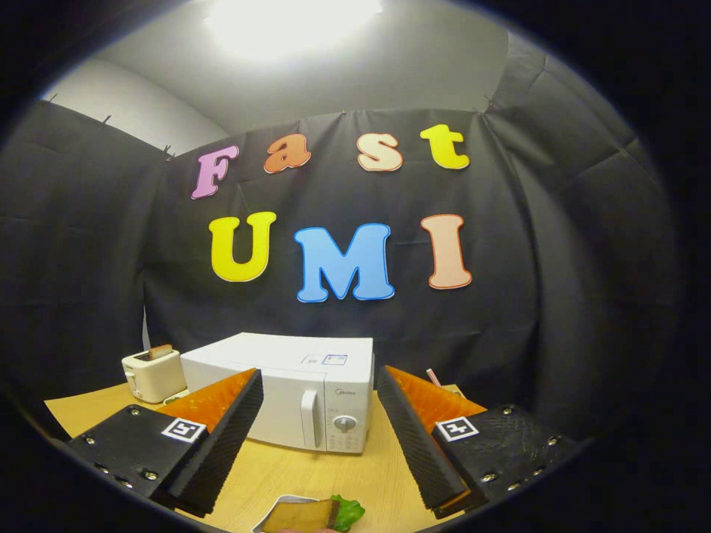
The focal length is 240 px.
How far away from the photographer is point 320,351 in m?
0.51

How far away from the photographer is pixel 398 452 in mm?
365

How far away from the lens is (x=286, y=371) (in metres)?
0.38

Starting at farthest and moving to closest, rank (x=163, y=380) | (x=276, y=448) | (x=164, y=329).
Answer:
(x=164, y=329) > (x=163, y=380) > (x=276, y=448)

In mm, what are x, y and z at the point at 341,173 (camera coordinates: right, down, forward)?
(-46, -408, 866)

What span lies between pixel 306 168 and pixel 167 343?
1.11m

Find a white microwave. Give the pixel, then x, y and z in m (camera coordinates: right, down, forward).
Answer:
(288, 392), at (-0.112, 0.257, 0.363)

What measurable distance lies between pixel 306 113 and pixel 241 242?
2.03 meters

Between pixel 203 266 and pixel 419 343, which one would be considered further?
pixel 203 266

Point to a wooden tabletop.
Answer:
(326, 474)

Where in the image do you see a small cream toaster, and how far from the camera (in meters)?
(152, 375), 0.436 meters

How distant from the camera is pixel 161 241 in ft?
2.96

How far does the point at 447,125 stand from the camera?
0.87m

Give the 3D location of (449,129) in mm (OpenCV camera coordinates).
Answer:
(441, -702, 864)

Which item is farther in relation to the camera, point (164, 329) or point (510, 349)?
point (164, 329)

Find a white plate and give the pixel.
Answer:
(258, 528)

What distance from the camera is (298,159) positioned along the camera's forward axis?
896 millimetres

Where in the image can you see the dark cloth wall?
(66,281)

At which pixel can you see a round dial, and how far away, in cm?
(345, 425), 34.1 cm

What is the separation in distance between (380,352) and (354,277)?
30.5cm

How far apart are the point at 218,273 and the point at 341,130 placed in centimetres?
86.9

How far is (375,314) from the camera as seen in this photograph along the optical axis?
0.79 metres

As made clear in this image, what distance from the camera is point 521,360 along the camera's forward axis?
2.217 ft
